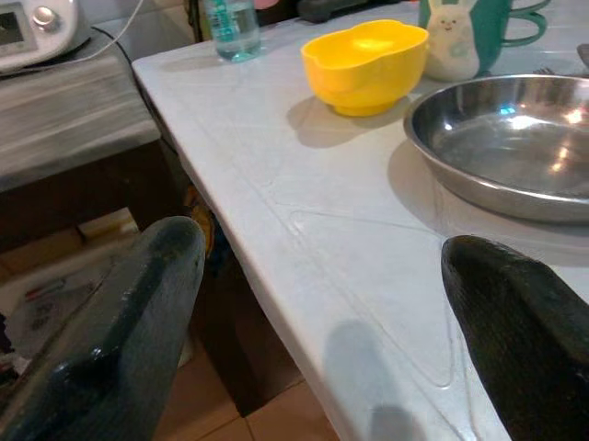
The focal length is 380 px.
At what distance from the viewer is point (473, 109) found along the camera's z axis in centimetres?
27.7

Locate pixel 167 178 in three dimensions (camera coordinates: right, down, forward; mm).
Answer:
(-150, -49, 427)

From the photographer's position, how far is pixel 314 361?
0.163 metres

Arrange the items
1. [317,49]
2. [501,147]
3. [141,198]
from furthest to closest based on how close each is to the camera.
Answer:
[141,198], [317,49], [501,147]

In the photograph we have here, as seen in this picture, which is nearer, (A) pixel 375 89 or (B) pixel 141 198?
(A) pixel 375 89

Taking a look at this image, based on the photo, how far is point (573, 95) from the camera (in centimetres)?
25.3

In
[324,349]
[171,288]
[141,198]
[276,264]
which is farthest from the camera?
[141,198]

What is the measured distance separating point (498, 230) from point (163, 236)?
185mm

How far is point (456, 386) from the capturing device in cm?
14.6

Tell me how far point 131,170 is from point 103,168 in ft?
0.088

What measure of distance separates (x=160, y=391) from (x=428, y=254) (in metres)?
0.161

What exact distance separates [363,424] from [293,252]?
10.0 centimetres

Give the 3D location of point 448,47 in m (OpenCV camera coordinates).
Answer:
(0.138, -0.160, 0.341)

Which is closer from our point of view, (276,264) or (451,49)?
(276,264)

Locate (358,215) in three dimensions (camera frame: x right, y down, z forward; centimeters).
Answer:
(3.7, -0.4, 23.4)

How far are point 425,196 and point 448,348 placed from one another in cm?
10.8

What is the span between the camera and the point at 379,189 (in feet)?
0.821

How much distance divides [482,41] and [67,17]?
0.635 metres

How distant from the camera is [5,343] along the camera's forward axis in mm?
946

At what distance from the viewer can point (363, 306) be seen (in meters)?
0.181

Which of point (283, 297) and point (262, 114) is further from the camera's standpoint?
point (262, 114)

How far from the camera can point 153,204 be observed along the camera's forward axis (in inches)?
17.27

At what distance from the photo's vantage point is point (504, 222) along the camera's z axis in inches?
8.21
